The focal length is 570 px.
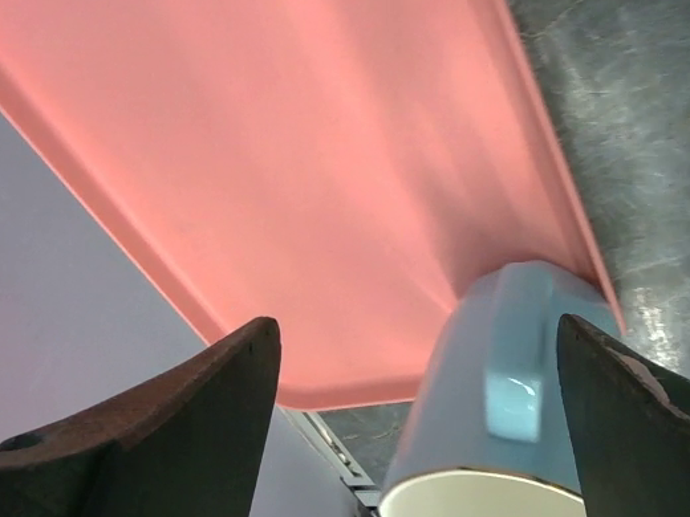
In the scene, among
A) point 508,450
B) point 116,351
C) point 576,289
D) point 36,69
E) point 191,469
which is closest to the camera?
point 191,469

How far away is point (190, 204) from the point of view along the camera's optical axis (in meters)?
0.288

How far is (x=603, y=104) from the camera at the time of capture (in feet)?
0.623

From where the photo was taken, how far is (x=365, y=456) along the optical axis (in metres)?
0.387

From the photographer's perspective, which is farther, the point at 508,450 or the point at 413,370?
the point at 413,370

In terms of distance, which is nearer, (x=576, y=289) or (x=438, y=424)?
(x=438, y=424)

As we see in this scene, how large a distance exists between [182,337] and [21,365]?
10.3cm

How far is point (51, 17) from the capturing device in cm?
24.7

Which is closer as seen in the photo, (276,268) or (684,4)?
(684,4)

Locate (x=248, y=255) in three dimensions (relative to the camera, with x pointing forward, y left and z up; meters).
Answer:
(0.296, 0.047, 0.002)

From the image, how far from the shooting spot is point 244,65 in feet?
0.753

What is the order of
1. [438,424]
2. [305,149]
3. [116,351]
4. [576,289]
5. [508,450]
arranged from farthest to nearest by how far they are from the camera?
[116,351]
[305,149]
[576,289]
[438,424]
[508,450]

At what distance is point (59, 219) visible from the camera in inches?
13.70

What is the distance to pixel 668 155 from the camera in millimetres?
192

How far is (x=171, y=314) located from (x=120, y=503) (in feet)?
1.112

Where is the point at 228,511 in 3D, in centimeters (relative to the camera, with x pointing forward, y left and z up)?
(11.3, 2.2, -4.8)

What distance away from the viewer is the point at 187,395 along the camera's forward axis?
0.096m

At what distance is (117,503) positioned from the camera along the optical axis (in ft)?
0.243

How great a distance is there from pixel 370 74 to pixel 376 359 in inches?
6.34

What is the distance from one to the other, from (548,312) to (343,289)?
4.81 inches

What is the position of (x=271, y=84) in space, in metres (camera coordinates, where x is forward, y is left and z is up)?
(0.231, 0.028, 0.069)

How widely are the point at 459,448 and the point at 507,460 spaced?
0.58 inches
